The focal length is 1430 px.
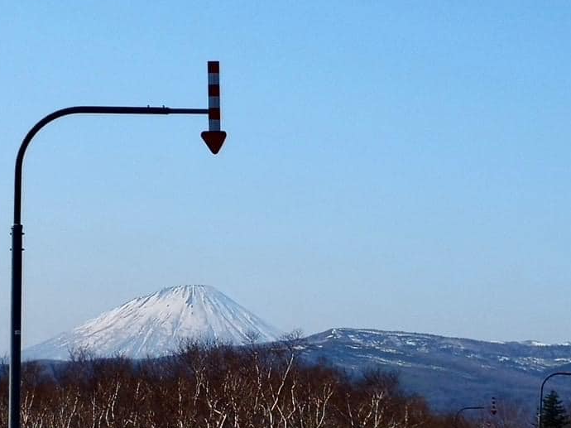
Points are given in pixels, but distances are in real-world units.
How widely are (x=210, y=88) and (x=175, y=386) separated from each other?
59.8 meters

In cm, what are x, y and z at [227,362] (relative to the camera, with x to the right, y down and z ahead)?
(-313, 807, 7772)

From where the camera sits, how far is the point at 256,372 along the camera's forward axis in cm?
7051

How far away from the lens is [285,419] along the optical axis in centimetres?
5783

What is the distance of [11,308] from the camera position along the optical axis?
1883cm

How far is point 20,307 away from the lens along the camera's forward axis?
18.9m

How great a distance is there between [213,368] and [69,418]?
1478cm

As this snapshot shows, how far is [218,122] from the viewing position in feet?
58.6

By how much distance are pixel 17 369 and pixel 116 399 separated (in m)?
56.5

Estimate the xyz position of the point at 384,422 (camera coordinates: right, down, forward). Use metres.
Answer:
(4.76, 10.06, 68.90)

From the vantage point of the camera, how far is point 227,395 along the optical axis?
66.2 meters

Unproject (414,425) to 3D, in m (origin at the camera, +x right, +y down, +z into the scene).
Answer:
(6.32, 10.38, 70.30)

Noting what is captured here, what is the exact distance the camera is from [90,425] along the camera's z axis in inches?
2574

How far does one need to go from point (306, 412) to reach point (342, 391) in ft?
47.5

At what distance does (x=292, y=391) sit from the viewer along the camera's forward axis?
6198 centimetres

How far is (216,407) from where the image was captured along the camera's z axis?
64823 mm
